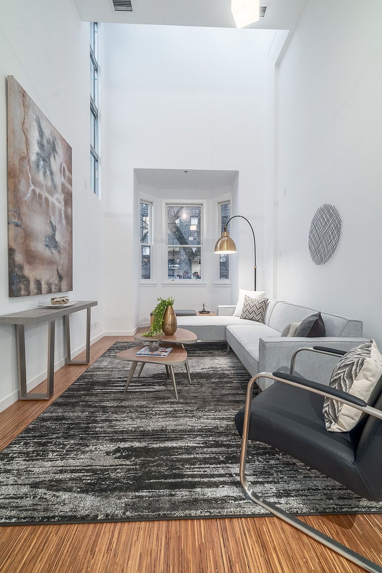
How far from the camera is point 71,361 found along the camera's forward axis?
371 centimetres

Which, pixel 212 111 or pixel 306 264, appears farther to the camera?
pixel 212 111

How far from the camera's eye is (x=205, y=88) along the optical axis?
565cm

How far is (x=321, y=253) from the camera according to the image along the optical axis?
3.36 meters

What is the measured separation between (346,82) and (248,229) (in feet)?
9.85

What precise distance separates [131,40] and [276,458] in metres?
6.68

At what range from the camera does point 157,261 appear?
6824 mm

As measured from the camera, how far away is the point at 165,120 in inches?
221

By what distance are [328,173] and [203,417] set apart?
8.68 ft

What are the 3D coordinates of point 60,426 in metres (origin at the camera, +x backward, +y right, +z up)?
(-2.14, -0.88, -0.94)

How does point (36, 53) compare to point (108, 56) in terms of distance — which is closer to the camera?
point (36, 53)

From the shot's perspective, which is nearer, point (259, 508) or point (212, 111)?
point (259, 508)

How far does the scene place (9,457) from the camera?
5.80ft

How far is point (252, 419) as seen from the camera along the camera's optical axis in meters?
1.46

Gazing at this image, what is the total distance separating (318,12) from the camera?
3475 millimetres

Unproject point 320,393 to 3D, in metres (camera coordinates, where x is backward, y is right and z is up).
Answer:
(-1.21, 0.49, -0.41)

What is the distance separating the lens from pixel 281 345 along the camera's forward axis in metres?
2.32

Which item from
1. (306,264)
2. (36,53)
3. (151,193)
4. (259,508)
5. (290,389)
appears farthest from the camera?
(151,193)

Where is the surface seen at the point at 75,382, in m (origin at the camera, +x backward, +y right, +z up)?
(-3.05, -1.12, -0.92)

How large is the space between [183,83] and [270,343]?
206 inches

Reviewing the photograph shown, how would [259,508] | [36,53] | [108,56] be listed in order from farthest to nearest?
[108,56], [36,53], [259,508]

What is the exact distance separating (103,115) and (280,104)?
2.97m

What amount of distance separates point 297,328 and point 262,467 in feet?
4.41
